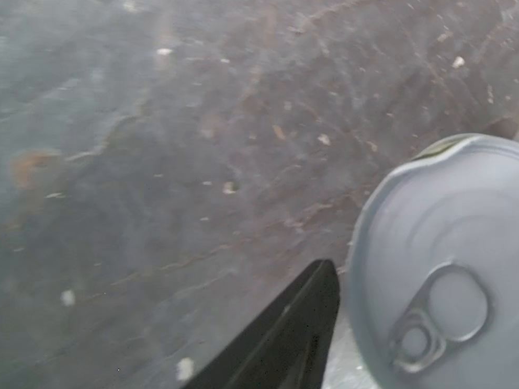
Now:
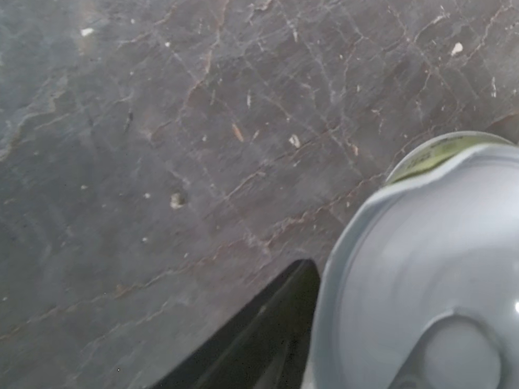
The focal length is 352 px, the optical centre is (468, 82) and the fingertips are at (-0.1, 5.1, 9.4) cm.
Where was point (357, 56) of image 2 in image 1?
[375, 69]
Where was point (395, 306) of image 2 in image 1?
[408, 255]
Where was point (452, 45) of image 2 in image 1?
[454, 59]
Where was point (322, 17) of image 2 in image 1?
[347, 37]
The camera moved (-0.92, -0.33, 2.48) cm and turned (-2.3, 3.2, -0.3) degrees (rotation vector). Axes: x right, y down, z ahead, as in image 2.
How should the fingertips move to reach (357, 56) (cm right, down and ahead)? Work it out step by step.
In image 1: (375, 69)
Lens distortion: small
Corrected for the turn = (375, 69) rotated by (2.3, -3.2, 0.3) degrees = (353, 54)
Parallax in x = 353 - 357 = -4 px, too small to triangulate
Depth ~ 13.9 cm
Right of the camera = (x - centre x) * depth / focal length = (357 - 468) * 13.9 / 352 = -4.4 cm
Down from the camera = (y - centre y) * depth / focal length = (56 - 82) * 13.9 / 352 = -1.0 cm
Offset = (right, down, depth) - fingertips = (-4.4, -1.0, 13.9) - (-0.1, 5.1, 9.4) = (-4.3, -6.1, 4.5) cm
Between the fingers? no
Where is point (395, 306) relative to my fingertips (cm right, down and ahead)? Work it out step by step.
In image 1: (408, 255)
Lens distortion: small
Corrected for the turn = (408, 255) rotated by (2.3, -3.2, 0.3) degrees = (388, 239)
Parallax in y = 239 - 306 = -67 px
Pixels from centre = 239 - 82 = 157 px
Depth = (focal length * move down - pixels from centre * move ahead) / parallax = (352 * (-0.33) - 157 * 2.48) / (-67) = (-116.16 - 389.36) / (-67) = -505.52 / (-67) = 7.5 cm
Right of the camera ~ -1.6 cm
Down from the camera ~ 4.5 cm
Offset = (right, down, depth) - fingertips = (-1.6, 4.5, 7.5) - (-0.1, 5.1, 9.4) = (-1.5, -0.6, -1.9) cm
Between the fingers? maybe
